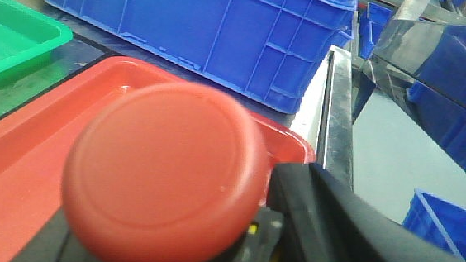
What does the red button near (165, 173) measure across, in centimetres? 4.0 centimetres
